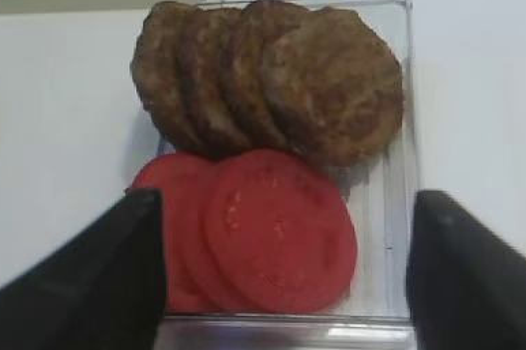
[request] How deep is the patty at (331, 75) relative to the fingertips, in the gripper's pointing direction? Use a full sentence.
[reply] The gripper's remaining advance to be level with the patty at (331, 75) is 23.6cm.
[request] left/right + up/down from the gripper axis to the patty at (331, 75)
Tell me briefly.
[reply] Move the gripper 2.5cm to the right and 5.1cm down.
